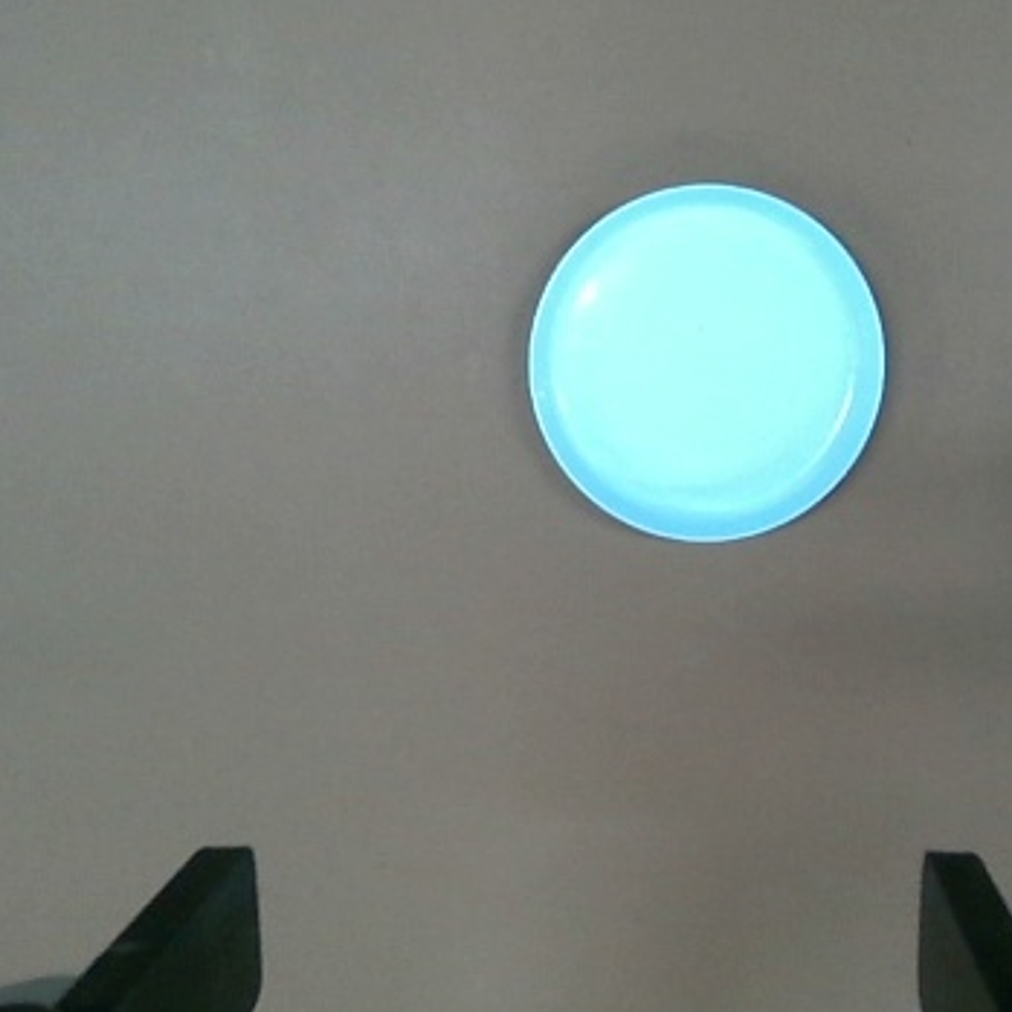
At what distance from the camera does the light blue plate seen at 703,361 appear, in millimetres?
601 millimetres.

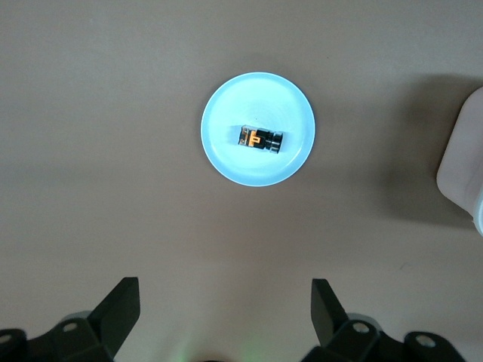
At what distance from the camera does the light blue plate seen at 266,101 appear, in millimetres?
474 millimetres.

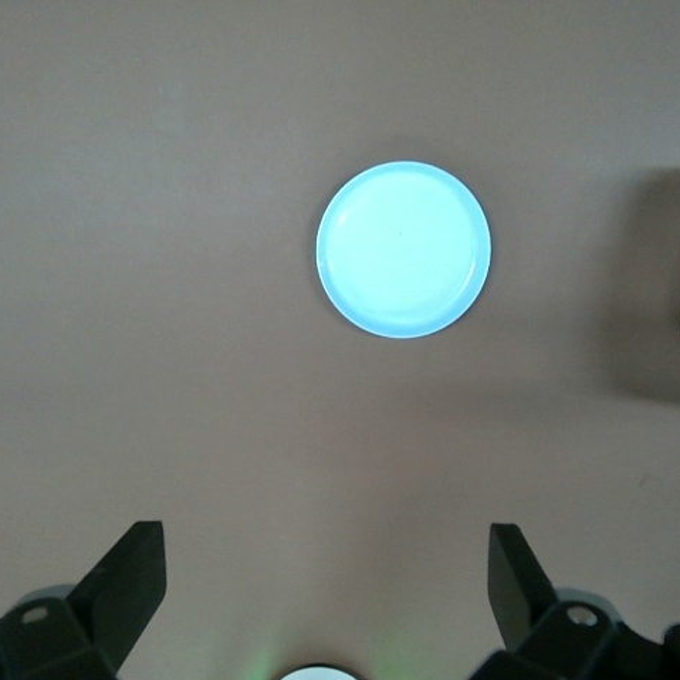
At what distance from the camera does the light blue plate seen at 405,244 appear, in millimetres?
599 millimetres.

